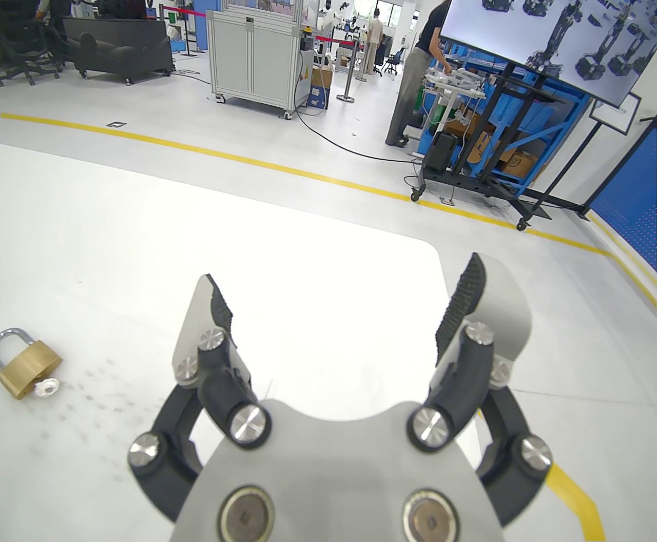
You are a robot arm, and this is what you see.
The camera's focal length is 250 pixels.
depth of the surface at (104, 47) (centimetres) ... 243.0
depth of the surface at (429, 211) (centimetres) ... 196.9
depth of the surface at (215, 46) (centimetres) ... 250.5
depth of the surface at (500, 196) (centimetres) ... 213.5
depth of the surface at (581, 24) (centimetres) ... 131.3
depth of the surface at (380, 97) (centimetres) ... 467.9
